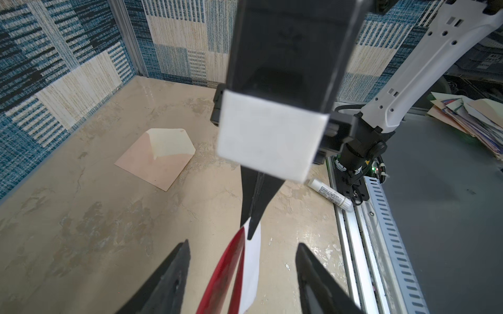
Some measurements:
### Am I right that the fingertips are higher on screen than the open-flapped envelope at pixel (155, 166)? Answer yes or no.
No.

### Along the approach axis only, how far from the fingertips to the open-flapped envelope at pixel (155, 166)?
324 millimeters.

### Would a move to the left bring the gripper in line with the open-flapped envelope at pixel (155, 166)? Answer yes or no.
Yes.

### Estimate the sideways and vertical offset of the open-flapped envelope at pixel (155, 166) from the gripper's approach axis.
Left 211 millimeters; down 142 millimeters.

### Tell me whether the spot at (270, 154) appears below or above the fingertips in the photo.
Above.

